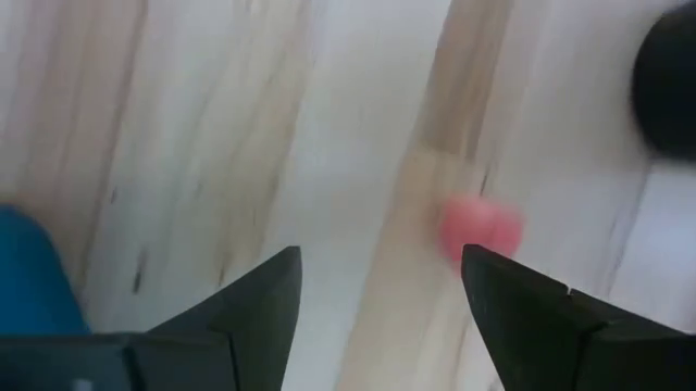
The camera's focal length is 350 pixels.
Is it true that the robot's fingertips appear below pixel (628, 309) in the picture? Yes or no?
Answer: No
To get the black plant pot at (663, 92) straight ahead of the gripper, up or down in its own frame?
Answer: Up
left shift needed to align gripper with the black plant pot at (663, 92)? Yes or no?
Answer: No
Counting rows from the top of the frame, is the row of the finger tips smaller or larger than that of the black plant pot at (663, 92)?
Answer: Larger
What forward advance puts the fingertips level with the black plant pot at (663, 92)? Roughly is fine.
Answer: 6 cm
